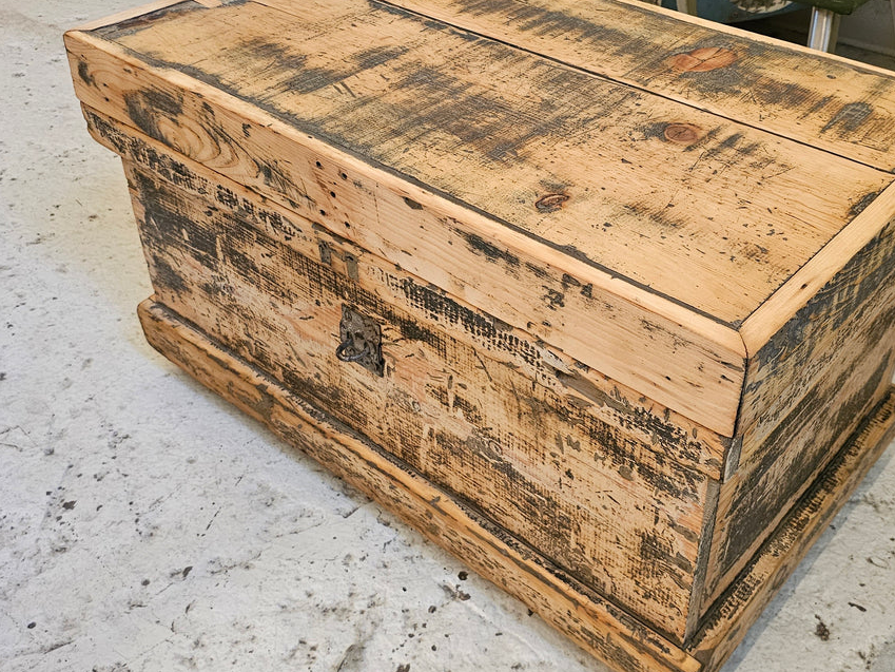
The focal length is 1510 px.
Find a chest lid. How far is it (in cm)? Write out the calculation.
Pixel: (539, 147)
Endpoints: (67, 37), (880, 222)
Size in pixels = √((880 - 67)² + (222 - 37)²) = 834 px
Real size ≈ 74.3 cm
Distance = focal length × real size / size in pixels = 1510 × 74.3 / 834 = 134.5 cm
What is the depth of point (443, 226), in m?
1.251
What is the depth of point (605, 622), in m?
1.337
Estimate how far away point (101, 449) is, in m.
1.564
